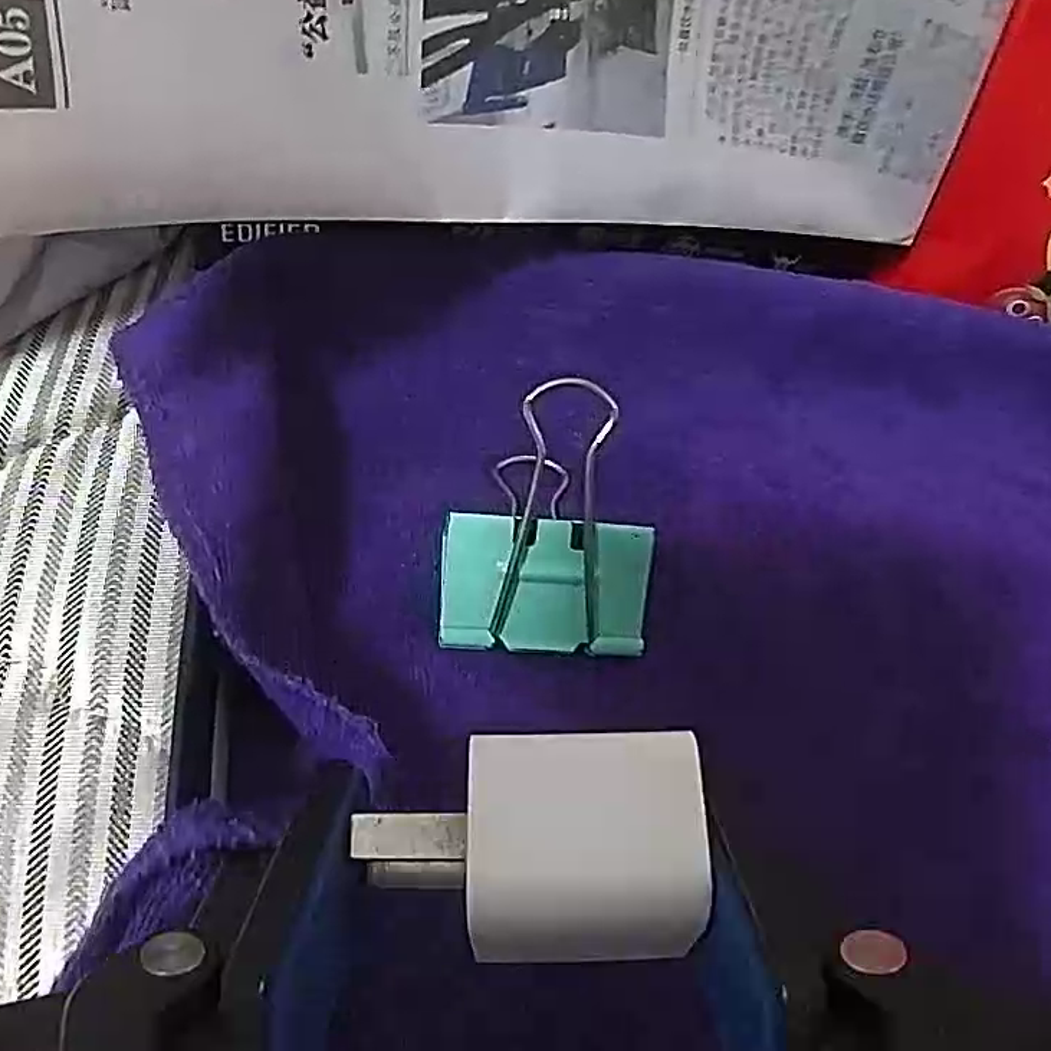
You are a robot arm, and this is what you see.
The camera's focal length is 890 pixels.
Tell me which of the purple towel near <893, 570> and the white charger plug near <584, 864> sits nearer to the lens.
white charger plug
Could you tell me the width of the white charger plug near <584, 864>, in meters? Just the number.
0.029
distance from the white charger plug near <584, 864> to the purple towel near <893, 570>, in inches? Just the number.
5.7
